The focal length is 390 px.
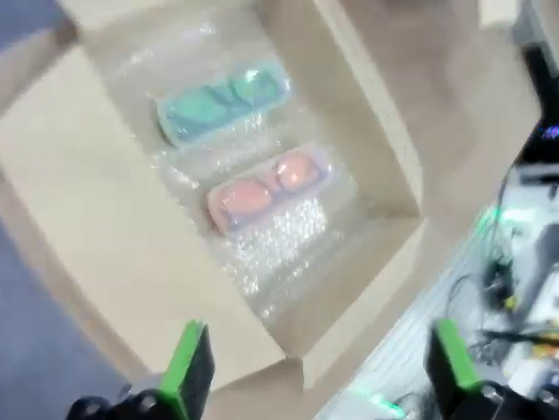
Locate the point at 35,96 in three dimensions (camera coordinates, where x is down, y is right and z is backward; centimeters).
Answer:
(-9.8, -21.1, -28.0)

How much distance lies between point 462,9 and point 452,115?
30.6 cm

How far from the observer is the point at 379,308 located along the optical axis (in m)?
0.422

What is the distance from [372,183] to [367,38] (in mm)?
239

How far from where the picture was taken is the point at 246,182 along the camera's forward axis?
455 mm

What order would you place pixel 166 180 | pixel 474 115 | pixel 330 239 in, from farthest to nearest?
pixel 474 115
pixel 330 239
pixel 166 180

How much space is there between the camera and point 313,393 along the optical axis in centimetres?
49.2

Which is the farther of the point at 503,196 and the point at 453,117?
the point at 503,196

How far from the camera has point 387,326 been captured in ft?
1.870

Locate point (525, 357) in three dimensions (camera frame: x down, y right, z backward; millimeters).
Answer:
(477, 795, -1021)

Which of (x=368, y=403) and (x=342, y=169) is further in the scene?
(x=368, y=403)

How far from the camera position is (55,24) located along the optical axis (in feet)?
1.118

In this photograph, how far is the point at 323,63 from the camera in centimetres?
44.9

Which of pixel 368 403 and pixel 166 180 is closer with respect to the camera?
pixel 166 180

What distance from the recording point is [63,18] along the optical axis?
34.4cm

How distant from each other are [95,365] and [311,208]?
38.5cm

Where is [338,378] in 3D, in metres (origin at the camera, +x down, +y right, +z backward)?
(0.242, 0.083, -0.517)

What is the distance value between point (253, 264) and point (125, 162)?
212 millimetres

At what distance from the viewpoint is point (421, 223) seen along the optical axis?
0.458 metres

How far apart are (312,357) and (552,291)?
4.319ft

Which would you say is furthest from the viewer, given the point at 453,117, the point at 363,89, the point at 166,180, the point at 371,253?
the point at 453,117

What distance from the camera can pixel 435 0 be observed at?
68.2 cm

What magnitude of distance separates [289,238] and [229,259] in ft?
0.279
